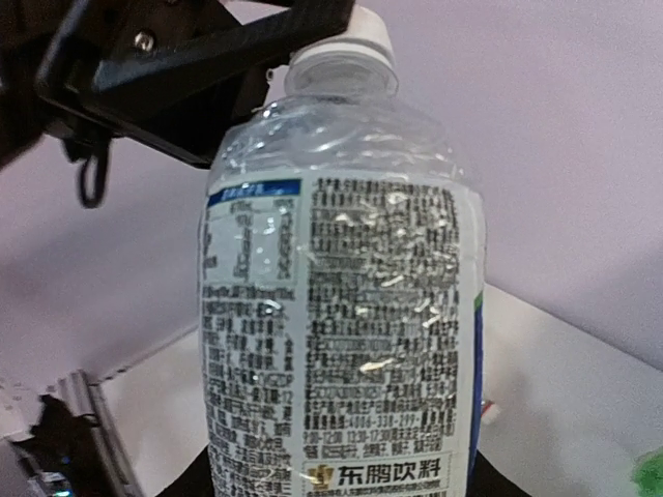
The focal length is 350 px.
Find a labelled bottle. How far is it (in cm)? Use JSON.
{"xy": [344, 230], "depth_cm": 5.3}
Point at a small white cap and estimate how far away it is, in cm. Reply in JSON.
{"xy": [367, 35], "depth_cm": 8.2}
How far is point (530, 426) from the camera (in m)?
0.402
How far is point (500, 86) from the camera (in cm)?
49.7
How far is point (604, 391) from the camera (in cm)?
41.4
